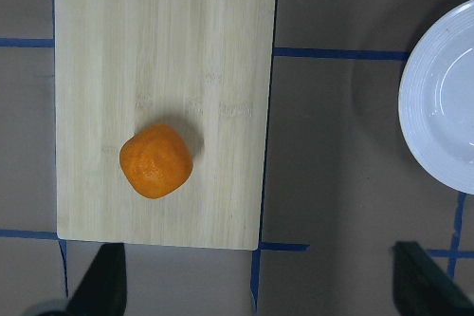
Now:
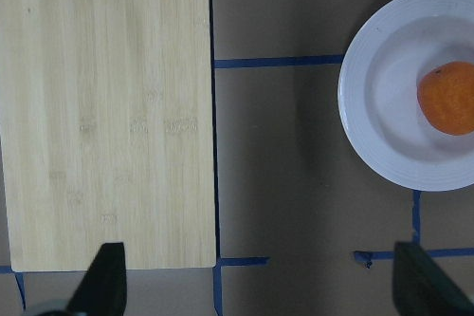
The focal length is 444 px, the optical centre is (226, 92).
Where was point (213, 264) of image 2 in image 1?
[255, 247]
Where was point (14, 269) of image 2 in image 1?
[59, 237]
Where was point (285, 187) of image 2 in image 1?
[333, 179]
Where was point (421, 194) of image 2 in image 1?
[466, 196]
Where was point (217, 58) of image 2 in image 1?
[278, 45]
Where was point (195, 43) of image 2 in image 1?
[258, 29]
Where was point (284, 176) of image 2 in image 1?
[333, 167]
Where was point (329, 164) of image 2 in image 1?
[378, 160]
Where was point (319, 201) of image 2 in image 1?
[364, 195]
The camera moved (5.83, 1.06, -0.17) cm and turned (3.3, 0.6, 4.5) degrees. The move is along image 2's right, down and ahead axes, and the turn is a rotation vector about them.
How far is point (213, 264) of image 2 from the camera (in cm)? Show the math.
In image 1: (255, 247)
Lens distortion: small
Corrected for the turn = (255, 247) rotated by (-3.3, -0.6, -4.5) degrees = (264, 273)
Disparity in x = 264 - 213 = 51 px
Pixels from centre = 264 - 226 = 38 px
Depth = (focal length × move right - pixels from centre × move ahead) / disparity = (444 × 5.83 - 38 × (-0.17)) / 51 = (2588.52 - (-6.46)) / 51 = 2594.98 / 51 = 50.9 cm
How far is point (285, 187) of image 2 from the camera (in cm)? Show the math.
In image 1: (333, 179)
Lens distortion: small
Corrected for the turn = (333, 179) rotated by (-3.3, -0.6, -4.5) degrees = (337, 197)
Disparity in x = 337 - 285 = 52 px
Pixels from centre = 337 - 226 = 111 px
Depth = (focal length × move right - pixels from centre × move ahead) / disparity = (444 × 5.83 - 111 × (-0.17)) / 52 = (2588.52 - (-18.87)) / 52 = 2607.39 / 52 = 50.1 cm
